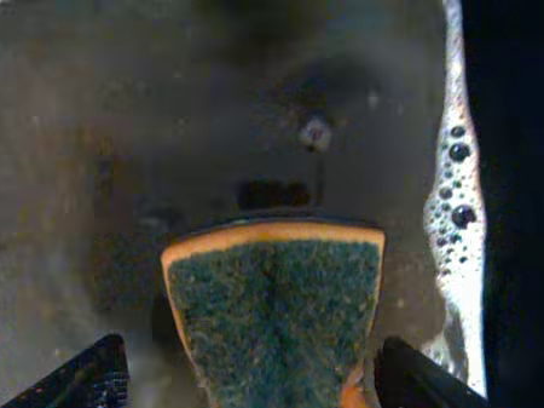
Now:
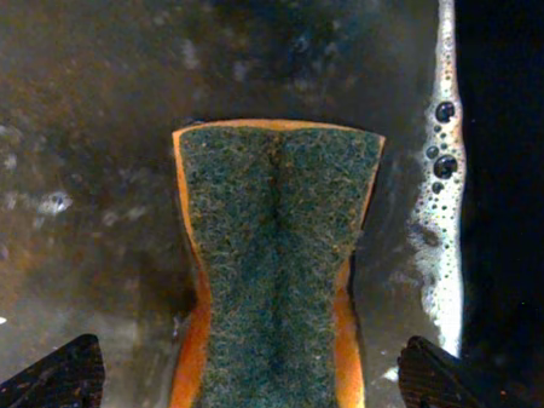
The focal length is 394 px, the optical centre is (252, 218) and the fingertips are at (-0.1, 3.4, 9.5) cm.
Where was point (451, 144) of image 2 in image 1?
[468, 192]
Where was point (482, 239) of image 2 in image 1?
[509, 295]
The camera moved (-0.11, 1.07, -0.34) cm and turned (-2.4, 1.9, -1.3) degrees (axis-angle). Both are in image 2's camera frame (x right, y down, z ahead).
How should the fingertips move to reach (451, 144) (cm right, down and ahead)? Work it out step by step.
In image 1: (468, 192)
Lens distortion: small
Without the rotation = (468, 192) rotated by (2.4, -1.9, 1.3) degrees = (453, 181)
Disparity in y = 181 - 144 = 37 px
Pixels from centre = 181 - 218 = -37 px
Depth = (focal length * move down - pixels from centre * move ahead) / disparity = (394 * 1.07 - (-37) * (-0.34)) / 37 = (421.58 - 12.58) / 37 = 409 / 37 = 11.1 cm
Right of the camera = (x - centre x) * depth / focal length = (451 - 252) * 11.1 / 394 = 5.6 cm
Down from the camera = (y - centre y) * depth / focal length = (144 - 218) * 11.1 / 394 = -2.1 cm
Offset = (right, down, depth) - fingertips = (5.6, -2.1, 11.1) - (-0.1, 3.4, 9.5) = (5.7, -5.5, 1.6) cm
Is that point where the fingertips would close? no
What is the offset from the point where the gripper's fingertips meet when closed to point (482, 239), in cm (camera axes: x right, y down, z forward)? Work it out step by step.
In image 1: (509, 295)
Lens distortion: small
Without the rotation = (509, 295) rotated by (2.4, -1.9, 1.3) degrees = (487, 282)
Disparity in y = 282 - 239 = 43 px
Pixels from centre = 282 - 218 = 64 px
Depth = (focal length * move down - pixels from centre * move ahead) / disparity = (394 * 1.07 - 64 * (-0.34)) / 43 = (421.58 - (-21.76)) / 43 = 443.34 / 43 = 10.3 cm
Right of the camera = (x - centre x) * depth / focal length = (482 - 252) * 10.3 / 394 = 6.0 cm
Down from the camera = (y - centre y) * depth / focal length = (239 - 218) * 10.3 / 394 = 0.5 cm
Offset = (right, down, depth) - fingertips = (6.0, 0.5, 10.3) - (-0.1, 3.4, 9.5) = (6.1, -2.9, 0.8) cm
Is that point where the fingertips would close? no
